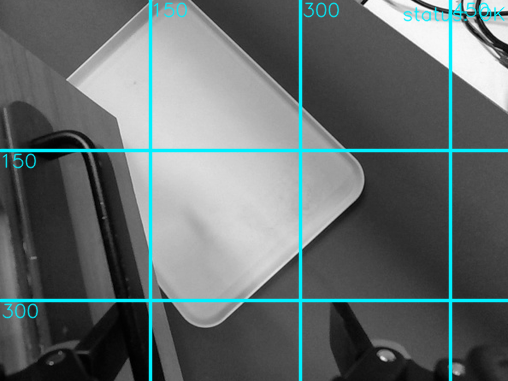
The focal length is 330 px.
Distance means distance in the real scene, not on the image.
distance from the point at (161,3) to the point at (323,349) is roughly 48.4 centimeters
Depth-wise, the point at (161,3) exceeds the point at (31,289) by 31.7 centimeters.
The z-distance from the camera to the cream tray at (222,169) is 40.8 centimeters.
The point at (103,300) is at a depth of 17.2 centimeters.
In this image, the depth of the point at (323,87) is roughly 40.7 centimeters.
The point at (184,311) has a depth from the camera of 38.7 centimeters.
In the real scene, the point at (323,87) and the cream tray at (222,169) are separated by 16.1 centimeters, point to point.
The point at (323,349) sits 36.3 centimeters from the camera.
